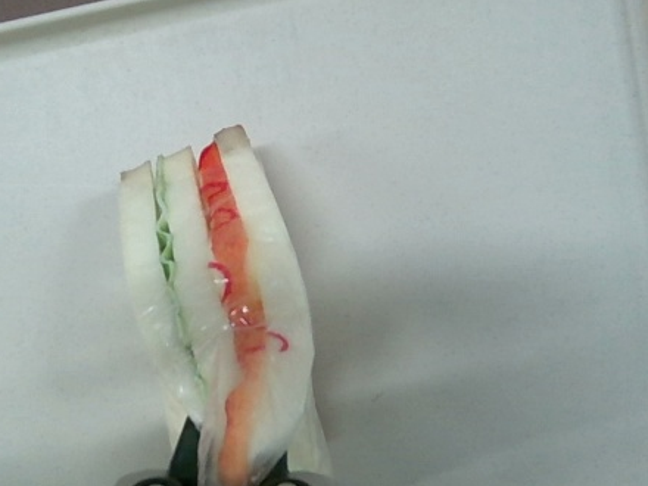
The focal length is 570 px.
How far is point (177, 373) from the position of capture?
150mm

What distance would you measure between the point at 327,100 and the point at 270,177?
0.038m

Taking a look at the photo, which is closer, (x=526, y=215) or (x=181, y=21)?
(x=181, y=21)

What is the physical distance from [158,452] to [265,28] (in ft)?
0.579

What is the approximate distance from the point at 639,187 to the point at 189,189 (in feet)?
0.626

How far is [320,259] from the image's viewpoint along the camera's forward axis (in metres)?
0.233

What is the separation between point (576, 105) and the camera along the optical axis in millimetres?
245

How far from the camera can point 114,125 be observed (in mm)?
219

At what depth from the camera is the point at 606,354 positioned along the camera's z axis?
25.3cm

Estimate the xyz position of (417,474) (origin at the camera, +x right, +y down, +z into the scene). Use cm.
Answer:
(4.0, 9.9, 24.4)

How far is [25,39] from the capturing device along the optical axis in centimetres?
21.3

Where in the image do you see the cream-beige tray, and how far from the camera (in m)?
[498,199], 0.242 m

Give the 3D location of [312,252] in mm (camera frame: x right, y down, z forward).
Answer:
(-5, 4, 232)

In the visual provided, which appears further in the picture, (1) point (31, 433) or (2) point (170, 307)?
(1) point (31, 433)

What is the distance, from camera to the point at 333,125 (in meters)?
0.231

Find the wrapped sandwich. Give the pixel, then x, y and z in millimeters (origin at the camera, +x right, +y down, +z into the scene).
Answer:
[221,298], at (-28, 15, 152)

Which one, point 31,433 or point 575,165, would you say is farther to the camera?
point 575,165

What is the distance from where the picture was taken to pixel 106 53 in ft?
0.712

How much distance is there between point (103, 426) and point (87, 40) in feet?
0.503
